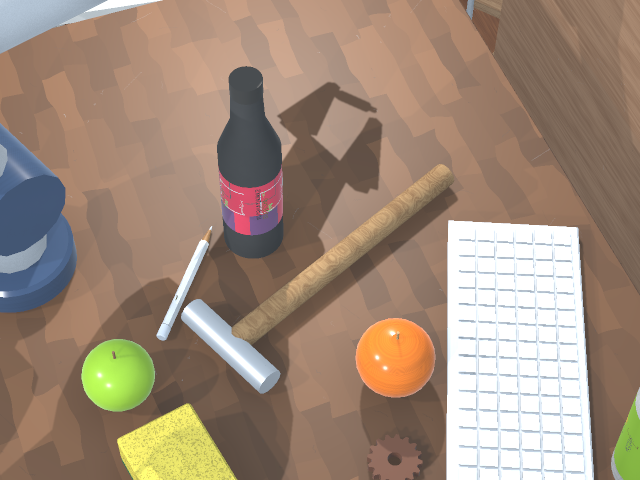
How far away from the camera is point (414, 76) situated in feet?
4.917

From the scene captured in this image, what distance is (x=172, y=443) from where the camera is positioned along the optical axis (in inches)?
46.84

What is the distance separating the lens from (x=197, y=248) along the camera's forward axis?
53.13 inches

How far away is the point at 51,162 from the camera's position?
1423mm

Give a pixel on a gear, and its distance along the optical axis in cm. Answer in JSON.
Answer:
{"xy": [394, 450], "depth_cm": 122.2}

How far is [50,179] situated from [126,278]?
161mm

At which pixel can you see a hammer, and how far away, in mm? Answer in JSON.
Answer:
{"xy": [306, 285], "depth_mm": 1307}

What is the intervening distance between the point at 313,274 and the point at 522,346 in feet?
0.691

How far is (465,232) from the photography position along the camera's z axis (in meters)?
1.354

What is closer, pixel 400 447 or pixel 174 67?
pixel 400 447

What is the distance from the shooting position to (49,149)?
1.433 meters

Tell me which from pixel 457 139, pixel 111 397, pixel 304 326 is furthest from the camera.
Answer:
pixel 457 139

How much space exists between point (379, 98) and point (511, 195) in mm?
187

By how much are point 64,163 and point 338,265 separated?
32.0 centimetres

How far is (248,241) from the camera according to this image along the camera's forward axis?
1331 mm

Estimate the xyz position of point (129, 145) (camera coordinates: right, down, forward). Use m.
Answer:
(-0.201, -0.100, 1.438)

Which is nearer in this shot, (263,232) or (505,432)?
(505,432)

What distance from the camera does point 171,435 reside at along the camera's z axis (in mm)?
1194

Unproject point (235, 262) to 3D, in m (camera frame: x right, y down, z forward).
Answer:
(-0.084, 0.022, 1.351)
